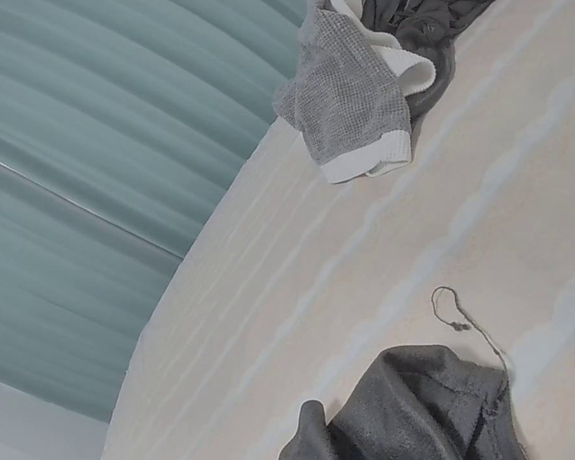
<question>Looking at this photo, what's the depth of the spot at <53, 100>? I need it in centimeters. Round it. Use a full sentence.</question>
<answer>Relative to the camera, the spot at <53, 100> sits at a depth of 136 cm.</answer>
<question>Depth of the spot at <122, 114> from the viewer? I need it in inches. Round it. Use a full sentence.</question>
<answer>Measured from the camera, the spot at <122, 114> is 57 in away.</answer>
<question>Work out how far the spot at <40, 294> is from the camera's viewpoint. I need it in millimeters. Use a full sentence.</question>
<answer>From the viewpoint of this photo, the spot at <40, 294> is 1705 mm away.</answer>
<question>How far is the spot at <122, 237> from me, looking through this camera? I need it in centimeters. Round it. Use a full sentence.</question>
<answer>The camera is separated from the spot at <122, 237> by 165 cm.</answer>
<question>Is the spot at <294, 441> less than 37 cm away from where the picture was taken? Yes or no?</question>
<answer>Yes.</answer>
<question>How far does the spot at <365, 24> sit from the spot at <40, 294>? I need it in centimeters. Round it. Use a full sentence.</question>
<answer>From the spot at <40, 294> to the spot at <365, 24> it is 213 cm.</answer>
